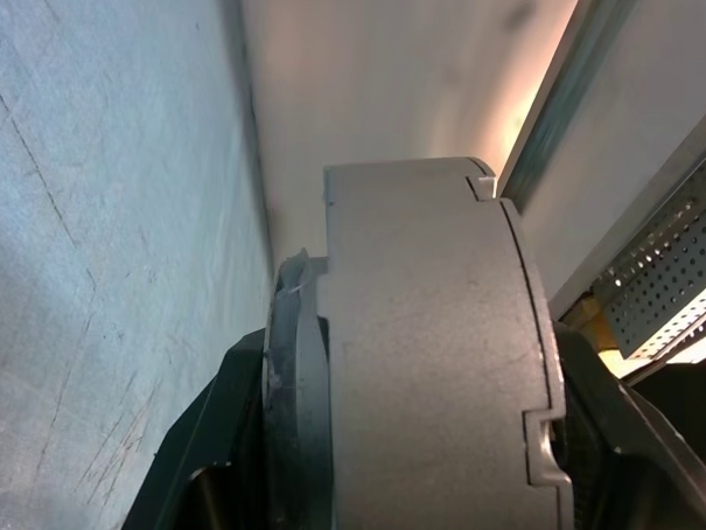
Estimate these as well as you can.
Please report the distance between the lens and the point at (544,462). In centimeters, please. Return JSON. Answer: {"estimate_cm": 6.2}
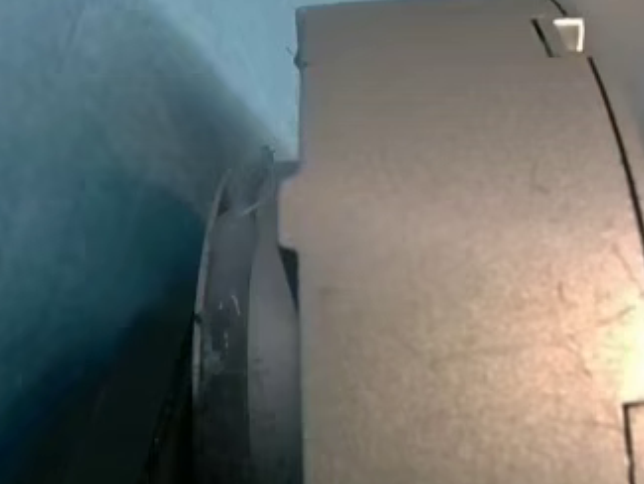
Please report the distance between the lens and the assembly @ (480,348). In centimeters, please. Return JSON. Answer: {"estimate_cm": 6.3}
